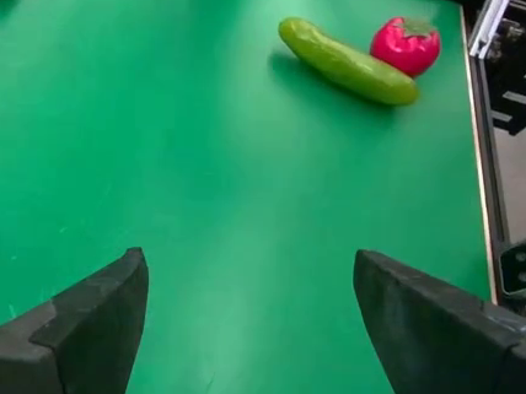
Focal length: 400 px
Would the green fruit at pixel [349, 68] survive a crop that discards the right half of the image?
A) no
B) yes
A
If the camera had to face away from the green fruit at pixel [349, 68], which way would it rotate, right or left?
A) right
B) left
B
